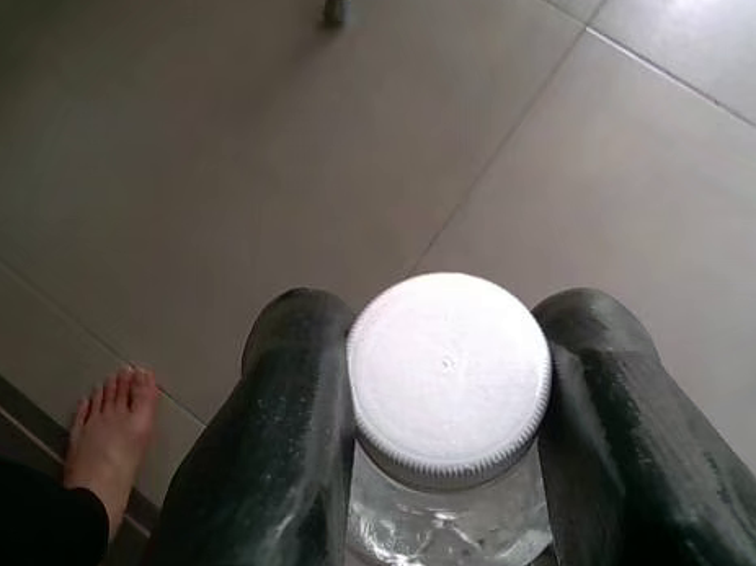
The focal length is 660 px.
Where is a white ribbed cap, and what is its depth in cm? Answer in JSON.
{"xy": [446, 351], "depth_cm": 8.5}
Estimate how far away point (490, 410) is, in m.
0.081
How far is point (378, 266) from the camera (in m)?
0.698
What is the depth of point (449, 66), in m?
0.713
